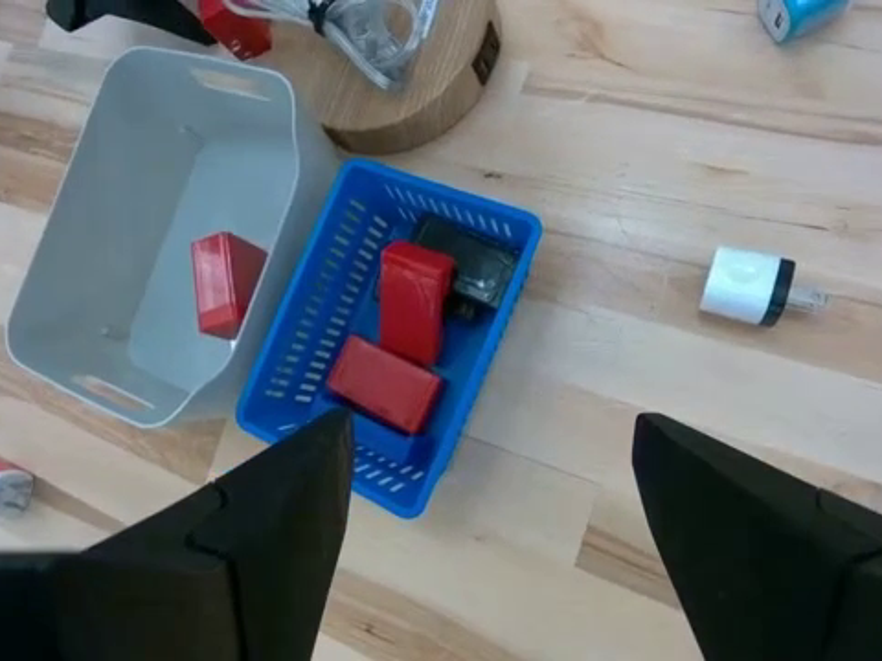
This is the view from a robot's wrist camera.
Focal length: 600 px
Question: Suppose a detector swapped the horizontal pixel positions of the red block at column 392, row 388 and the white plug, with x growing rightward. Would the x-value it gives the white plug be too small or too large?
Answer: too small

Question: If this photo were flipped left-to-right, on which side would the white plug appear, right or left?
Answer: left

